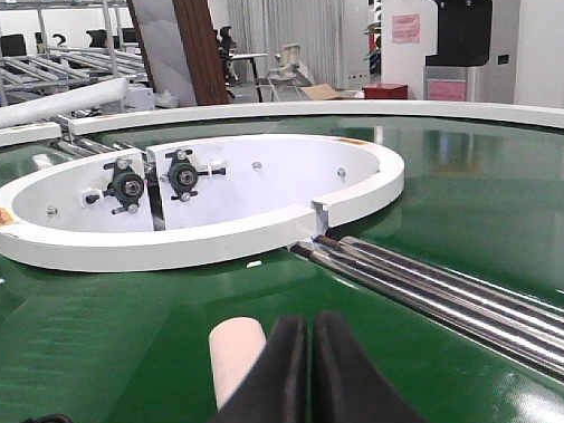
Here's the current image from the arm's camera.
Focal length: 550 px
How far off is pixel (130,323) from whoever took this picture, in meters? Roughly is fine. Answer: 0.52 meters
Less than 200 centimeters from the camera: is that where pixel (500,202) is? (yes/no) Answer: yes
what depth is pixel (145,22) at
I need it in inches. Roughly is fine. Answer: 89 inches
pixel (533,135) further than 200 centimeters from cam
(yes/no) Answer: no
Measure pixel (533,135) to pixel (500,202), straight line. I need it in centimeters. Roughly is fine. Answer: 49 centimeters
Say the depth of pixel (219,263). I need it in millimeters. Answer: 635 millimeters
